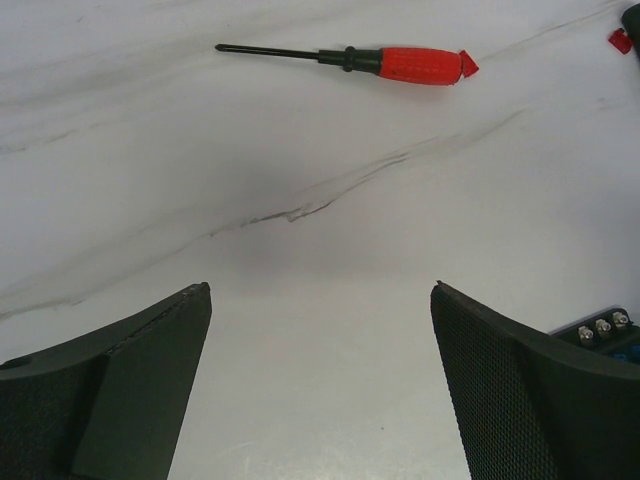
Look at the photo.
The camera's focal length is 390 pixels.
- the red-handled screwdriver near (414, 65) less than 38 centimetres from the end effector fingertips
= yes
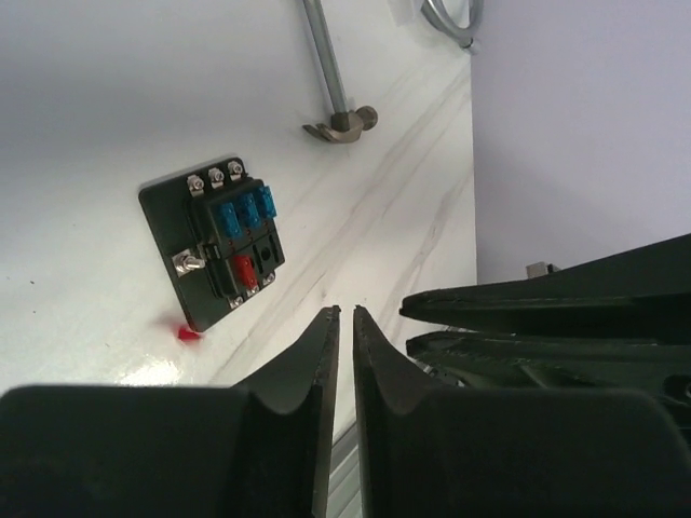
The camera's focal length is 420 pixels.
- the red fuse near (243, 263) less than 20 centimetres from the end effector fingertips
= yes
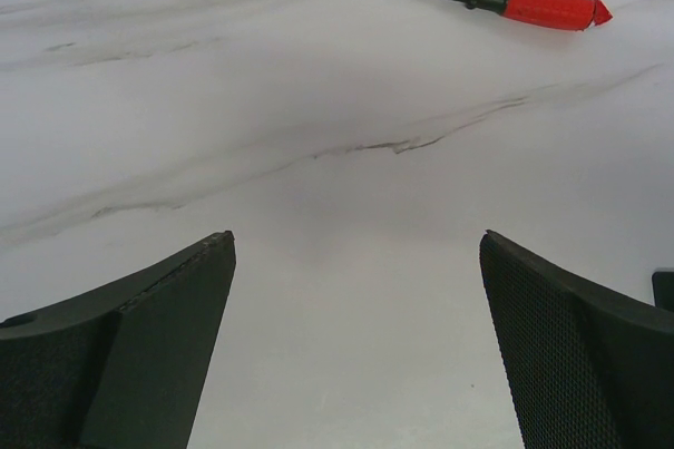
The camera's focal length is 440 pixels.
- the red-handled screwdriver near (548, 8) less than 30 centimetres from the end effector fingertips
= yes
